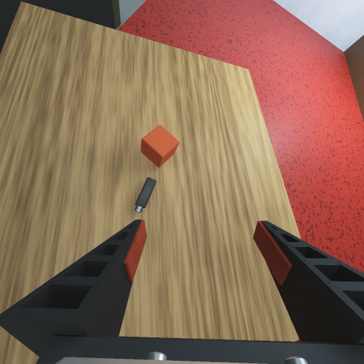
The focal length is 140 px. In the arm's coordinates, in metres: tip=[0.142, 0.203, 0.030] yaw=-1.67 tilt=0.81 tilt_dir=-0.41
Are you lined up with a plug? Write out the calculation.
Plug: at (145, 194)
Going straight down, the gripper lands at: (171, 227)
Offset right in the image: about -0.036 m
Offset up in the image: about 0.039 m
Image right, in the arm's axes = (cos(yaw), sin(yaw)) = (cos(-1.67), sin(-1.67)) = (-0.099, -0.995)
Image up, in the arm's axes = (-sin(yaw), cos(yaw)) = (0.995, -0.099)
Move = offset right * image right + offset up * image up = -0.036 * (-0.099, -0.995) + 0.039 * (0.995, -0.099) = (0.042, 0.032) m
New position = tip + move = (0.142, 0.203) + (0.042, 0.032) = (0.184, 0.235) m
Distance to move = sqrt(0.042^2 + 0.032^2) = 0.053 m
Lined up (within 0.02 m)? 0.053 >= 0.02, so no
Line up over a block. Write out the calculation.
Block: at (159, 145)
Going straight down, the gripper lands at: (171, 227)
Offset right in the image: about -0.026 m
Offset up in the image: about 0.094 m
Image right, in the arm's axes = (cos(yaw), sin(yaw)) = (cos(-1.67), sin(-1.67)) = (-0.099, -0.995)
Image up, in the arm's axes = (-sin(yaw), cos(yaw)) = (0.995, -0.099)
Move = offset right * image right + offset up * image up = -0.026 * (-0.099, -0.995) + 0.094 * (0.995, -0.099) = (0.096, 0.017) m
New position = tip + move = (0.142, 0.203) + (0.096, 0.017) = (0.238, 0.220) m
Distance to move = sqrt(0.096^2 + 0.017^2) = 0.097 m
Lined up before the move (within 0.02 m)? 0.097 >= 0.02, so no
